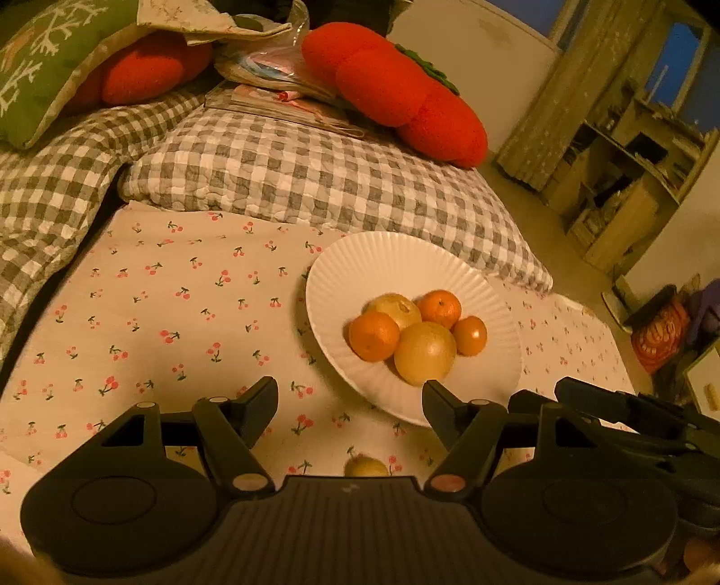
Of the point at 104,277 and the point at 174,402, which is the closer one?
the point at 174,402

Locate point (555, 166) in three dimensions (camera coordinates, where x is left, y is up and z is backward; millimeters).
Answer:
(-1395, 960, -1809)

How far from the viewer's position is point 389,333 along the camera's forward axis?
0.770 feet

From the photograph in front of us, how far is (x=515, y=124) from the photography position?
185.5cm

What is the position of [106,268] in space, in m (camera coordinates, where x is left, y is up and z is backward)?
(0.226, 0.036, -0.250)

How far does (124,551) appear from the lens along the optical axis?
34 millimetres

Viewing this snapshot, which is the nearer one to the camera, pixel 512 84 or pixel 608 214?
pixel 608 214

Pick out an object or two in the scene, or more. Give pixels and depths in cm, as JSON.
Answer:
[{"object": "cherry-print cloth", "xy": [179, 292], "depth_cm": 26.5}, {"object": "white plate", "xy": [360, 265], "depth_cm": 31.3}]

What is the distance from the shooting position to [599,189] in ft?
5.554

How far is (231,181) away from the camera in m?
0.321

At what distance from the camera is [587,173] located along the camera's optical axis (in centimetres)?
170.5

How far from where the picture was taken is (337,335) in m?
0.250

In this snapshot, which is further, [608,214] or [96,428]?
[608,214]

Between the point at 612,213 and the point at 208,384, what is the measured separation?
1986 millimetres

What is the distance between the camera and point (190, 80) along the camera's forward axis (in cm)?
44.4

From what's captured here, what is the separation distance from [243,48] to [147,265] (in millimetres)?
412

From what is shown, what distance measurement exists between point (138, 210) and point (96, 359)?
179mm

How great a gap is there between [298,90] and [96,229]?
0.375 meters
